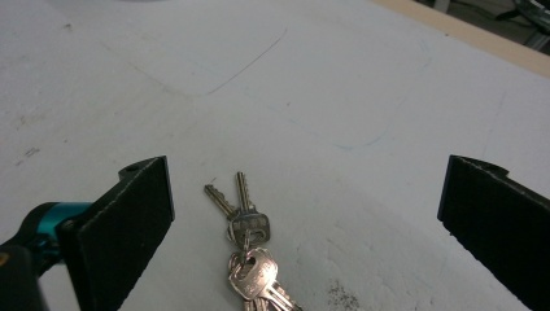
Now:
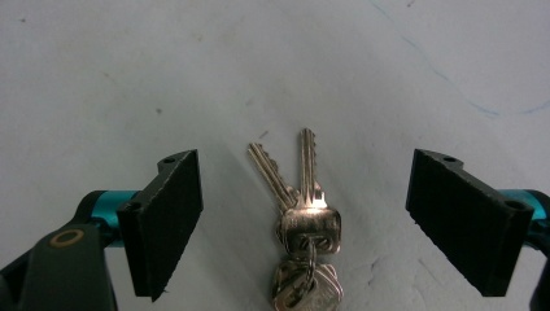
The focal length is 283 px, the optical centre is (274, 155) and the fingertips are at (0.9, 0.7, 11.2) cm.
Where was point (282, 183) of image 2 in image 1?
[228, 204]
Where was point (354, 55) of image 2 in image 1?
[262, 131]
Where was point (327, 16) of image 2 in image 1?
[243, 115]
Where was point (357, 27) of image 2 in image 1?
[261, 118]
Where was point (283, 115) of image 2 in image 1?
[224, 167]
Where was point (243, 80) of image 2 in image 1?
[198, 153]
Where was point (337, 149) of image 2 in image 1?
[260, 180]
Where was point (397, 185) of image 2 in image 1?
[302, 195]
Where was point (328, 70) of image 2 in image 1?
[248, 140]
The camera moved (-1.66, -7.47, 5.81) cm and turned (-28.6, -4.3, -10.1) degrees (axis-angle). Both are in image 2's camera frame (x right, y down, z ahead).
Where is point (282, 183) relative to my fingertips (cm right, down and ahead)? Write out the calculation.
In image 1: (228, 204)
Lens distortion: small
Without the rotation = (228, 204) rotated by (28.6, 4.3, 10.1) degrees = (253, 52)
Parallax in y = 52 - 183 = -131 px
Pixels from centre = 52 - 155 = -103 px
Depth = (focal length * move down - pixels from centre * move ahead) / parallax = (283 * (-7.47) - (-103) * 5.81) / (-131) = (-2114.01 - (-598.43)) / (-131) = -1515.58 / (-131) = 11.6 cm
Right of the camera = (x - centre x) * depth / focal length = (282 - 274) * 11.6 / 283 = 0.3 cm
Down from the camera = (y - centre y) * depth / focal length = (183 - 155) * 11.6 / 283 = 1.1 cm
From the fingertips = (right, down, depth) - fingertips = (0.3, 1.1, 11.6) - (0.9, 0.7, 11.2) = (-0.6, 0.4, 0.4) cm
Between the fingers? yes
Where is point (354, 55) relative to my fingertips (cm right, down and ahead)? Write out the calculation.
In image 1: (262, 131)
Lens distortion: small
Without the rotation = (262, 131) rotated by (28.6, 4.3, 10.1) degrees = (303, -31)
Parallax in y = -31 - 55 = -86 px
Pixels from centre = -31 - 155 = -186 px
Depth = (focal length * move down - pixels from centre * move ahead) / parallax = (283 * (-7.47) - (-186) * 5.81) / (-86) = (-2114.01 - (-1080.66)) / (-86) = -1033.35 / (-86) = 12.0 cm
Right of the camera = (x - centre x) * depth / focal length = (354 - 274) * 12.0 / 283 = 3.4 cm
Down from the camera = (y - centre y) * depth / focal length = (55 - 155) * 12.0 / 283 = -4.2 cm
From the fingertips = (right, down, depth) - fingertips = (3.4, -4.2, 12.0) - (0.9, 0.7, 11.2) = (2.5, -4.9, 0.8) cm
Between the fingers? no
